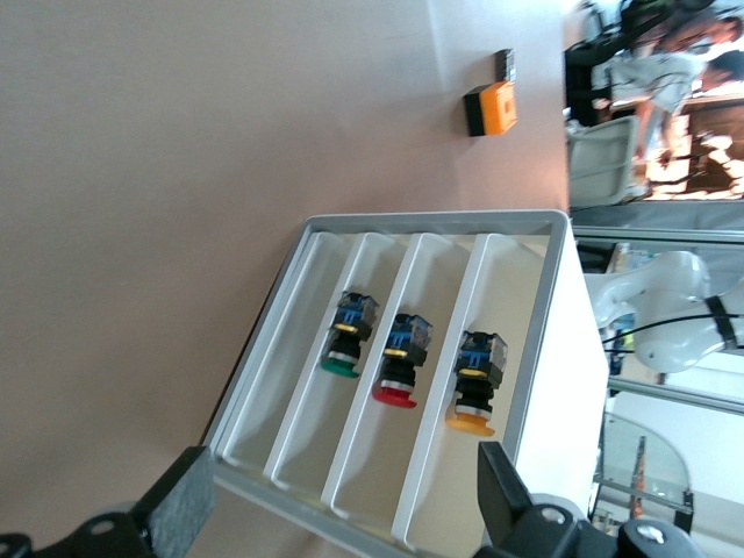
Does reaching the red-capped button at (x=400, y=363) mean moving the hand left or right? right
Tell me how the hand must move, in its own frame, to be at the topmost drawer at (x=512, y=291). 12.7 cm to the right; 3.6 cm up; 22.7 cm forward
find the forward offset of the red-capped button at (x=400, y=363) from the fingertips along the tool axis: 21.9 cm
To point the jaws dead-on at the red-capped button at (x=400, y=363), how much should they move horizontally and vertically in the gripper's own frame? 3.1 cm to the right; 2.5 cm down
